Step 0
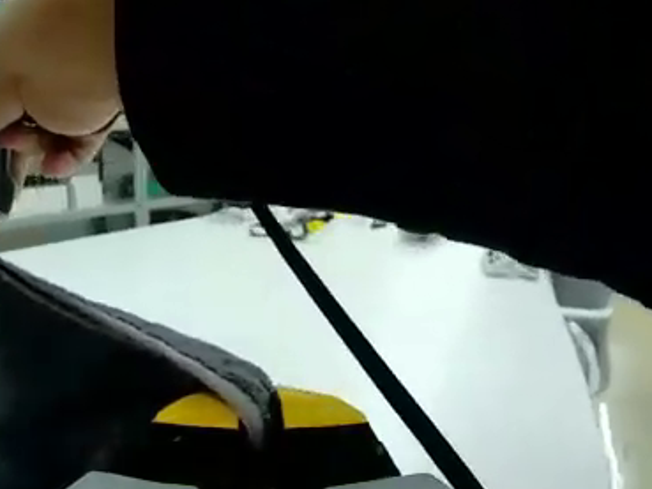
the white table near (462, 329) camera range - 18.5 inches
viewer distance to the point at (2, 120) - 4.0 inches
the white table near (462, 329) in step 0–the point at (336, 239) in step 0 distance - 24.3 inches
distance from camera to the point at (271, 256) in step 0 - 32.7 inches
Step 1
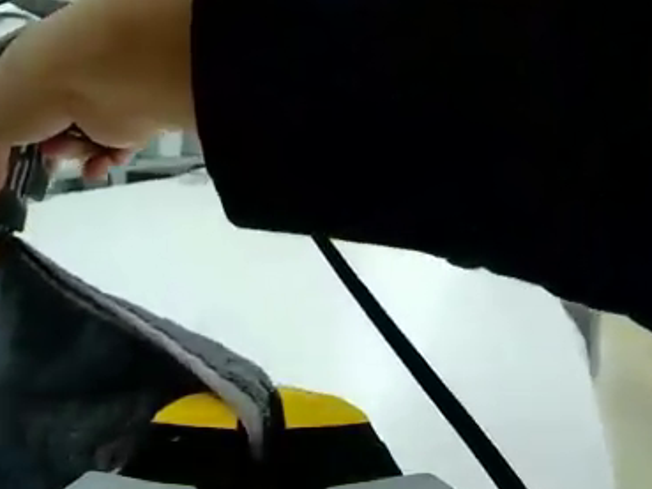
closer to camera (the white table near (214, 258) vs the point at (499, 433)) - The point at (499, 433)
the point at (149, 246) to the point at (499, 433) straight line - 20.1 inches
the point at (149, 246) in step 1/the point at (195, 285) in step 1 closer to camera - The point at (195, 285) in step 1
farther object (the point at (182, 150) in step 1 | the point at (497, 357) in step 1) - The point at (182, 150) in step 1
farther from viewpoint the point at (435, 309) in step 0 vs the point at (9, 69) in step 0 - The point at (435, 309) in step 0
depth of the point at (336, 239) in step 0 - 41.4 inches
